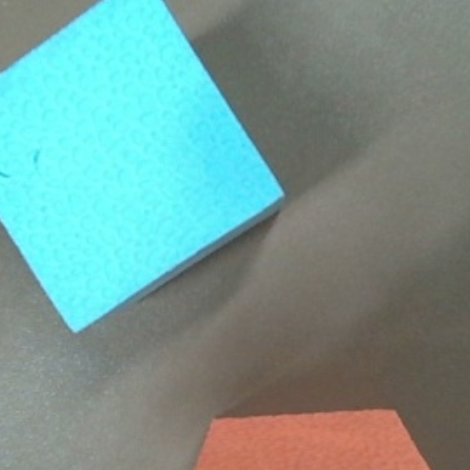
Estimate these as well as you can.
Jaw opening for the pebbled blue foam cube near [107, 150]? Use inches. Answer in a sentence.

To fit around the pebbled blue foam cube near [107, 150], the fingers should spread 2.3 inches.

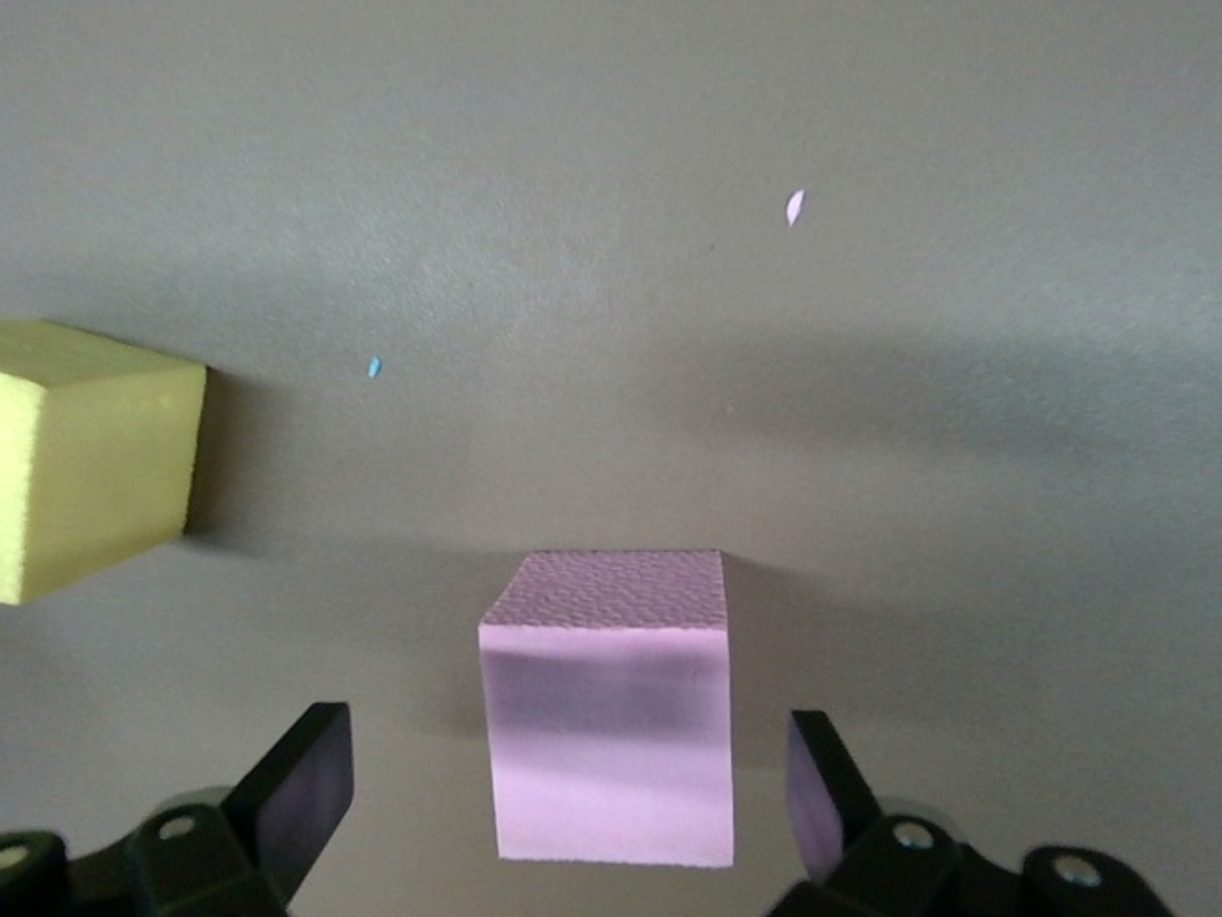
Jaw opening for the pink block near [604, 644]? Use inches. Answer in a sentence.

To fit around the pink block near [604, 644], the fingers should spread 2.3 inches.

